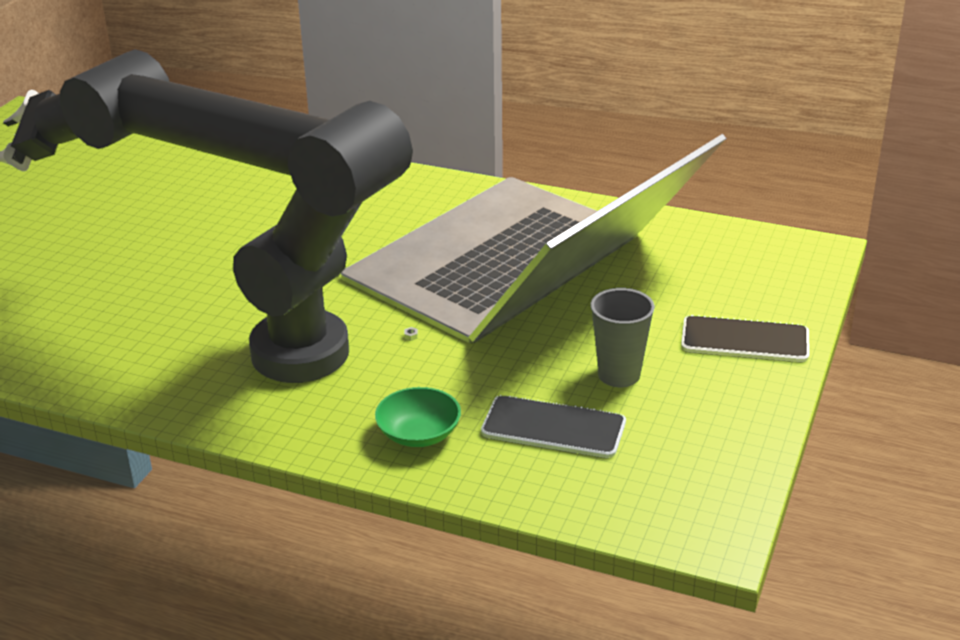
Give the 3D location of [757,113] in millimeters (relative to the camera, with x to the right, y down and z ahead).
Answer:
(782, -582, 3842)

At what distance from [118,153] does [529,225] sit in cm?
68.4

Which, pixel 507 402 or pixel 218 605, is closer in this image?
pixel 507 402

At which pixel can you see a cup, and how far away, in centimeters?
(621, 334), 154.2 centimeters

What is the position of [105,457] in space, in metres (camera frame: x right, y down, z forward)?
(-0.712, 0.261, 2.591)

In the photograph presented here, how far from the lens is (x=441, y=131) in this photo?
3108 mm

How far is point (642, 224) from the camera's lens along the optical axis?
183.4 centimetres

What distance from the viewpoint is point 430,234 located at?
6.142 ft

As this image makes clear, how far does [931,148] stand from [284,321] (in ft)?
5.189

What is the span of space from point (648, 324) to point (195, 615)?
3.783 feet

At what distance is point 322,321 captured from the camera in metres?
1.617

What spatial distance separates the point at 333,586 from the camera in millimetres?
2388

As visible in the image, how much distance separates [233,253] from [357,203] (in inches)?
19.39

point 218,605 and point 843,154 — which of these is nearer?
point 218,605

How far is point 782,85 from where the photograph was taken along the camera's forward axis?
12.393 feet

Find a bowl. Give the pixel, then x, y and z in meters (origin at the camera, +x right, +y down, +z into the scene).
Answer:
[418, 416], at (-0.070, 0.110, 1.549)

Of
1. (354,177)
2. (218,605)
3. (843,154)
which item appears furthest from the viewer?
(843,154)

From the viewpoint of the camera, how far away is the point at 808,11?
3645 mm

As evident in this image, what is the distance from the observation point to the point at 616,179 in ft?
11.870
